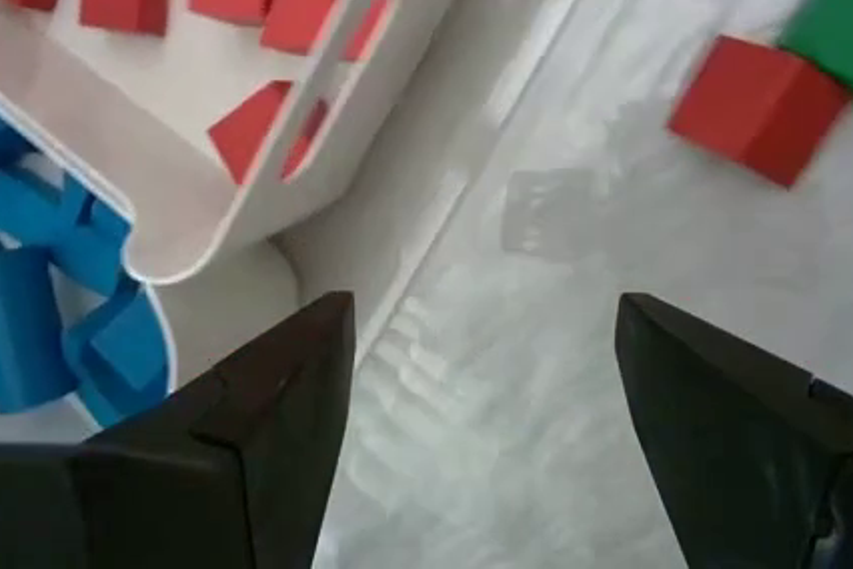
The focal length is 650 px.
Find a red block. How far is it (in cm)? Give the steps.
Location: (759, 105)
Edge pixels: (697, 75), (822, 138)
Span in the image = √((822 − 697)² + (138 − 75)²) = 140 px
Physical span ≈ 3.8 cm
Depth = focal length × physical span / span in the image = 650 × 3.8 / 140 = 17.6 cm
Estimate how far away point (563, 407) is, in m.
0.22
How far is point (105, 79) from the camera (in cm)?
26.5
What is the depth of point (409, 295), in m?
0.23
